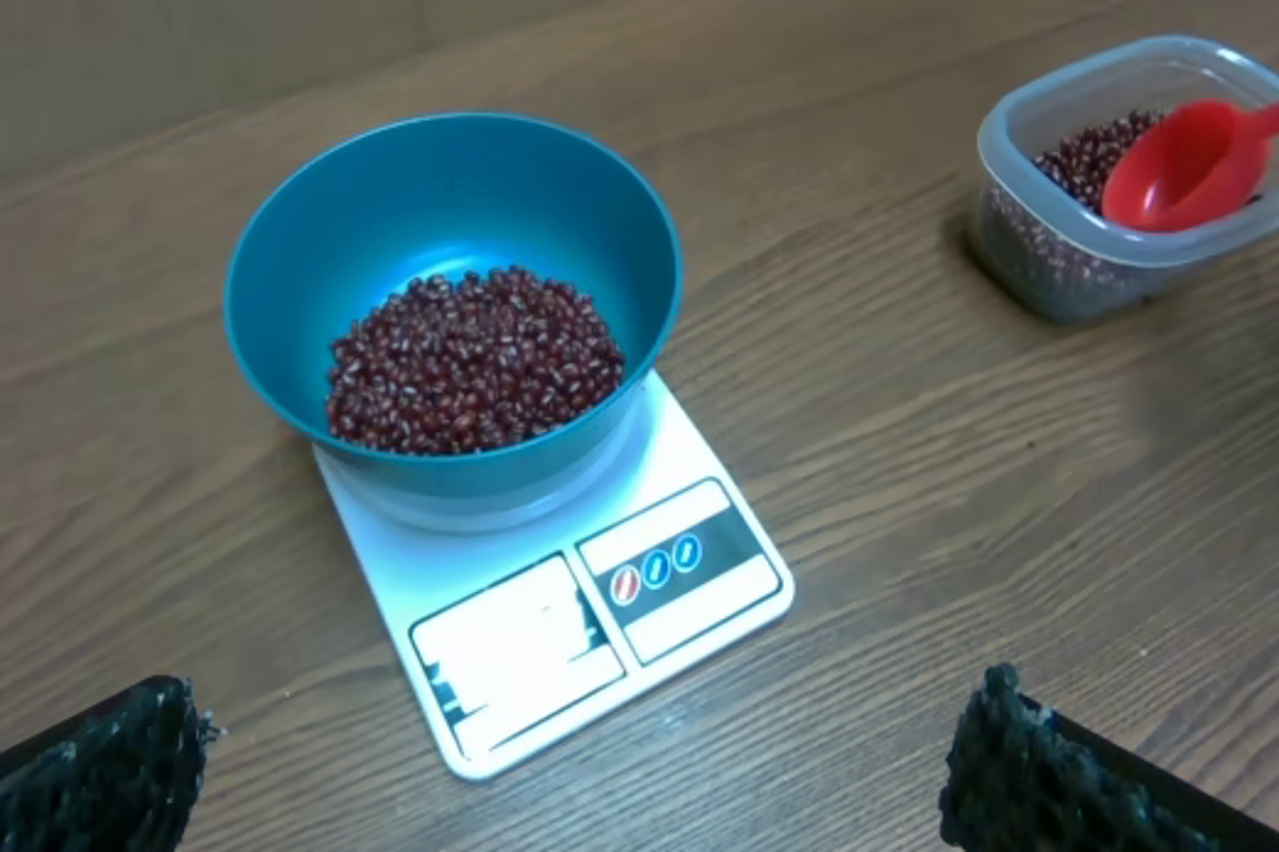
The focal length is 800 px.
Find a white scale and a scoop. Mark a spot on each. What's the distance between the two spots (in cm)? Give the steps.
White scale: at (568, 588), depth ~ 31.7 cm
Scoop: at (1189, 173), depth ~ 36.8 cm
Difference in the image plane ~ 34.2 cm
Depth difference = 36.8 - 31.7 = 5.1 cm
Total distance = sqrt(difference in the image plane**2 + depth difference**2) = sqrt(34.2**2 + 5.1**2) = 34.6 cm
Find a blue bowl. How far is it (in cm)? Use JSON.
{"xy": [452, 195], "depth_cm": 35.7}
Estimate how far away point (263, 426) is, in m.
0.381
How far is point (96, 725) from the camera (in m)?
0.079
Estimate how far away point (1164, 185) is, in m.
0.375
